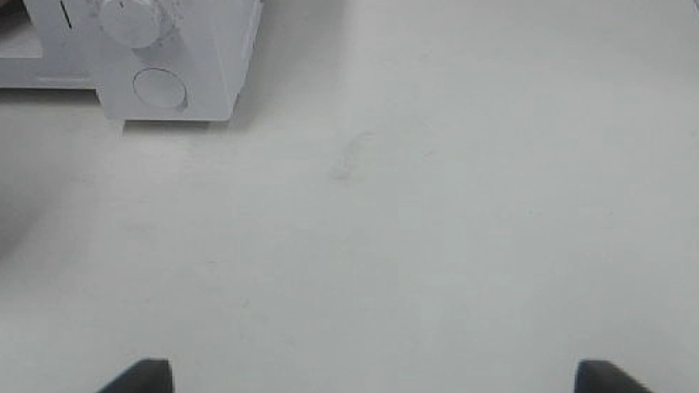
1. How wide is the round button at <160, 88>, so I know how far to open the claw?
approx. 0.036 metres
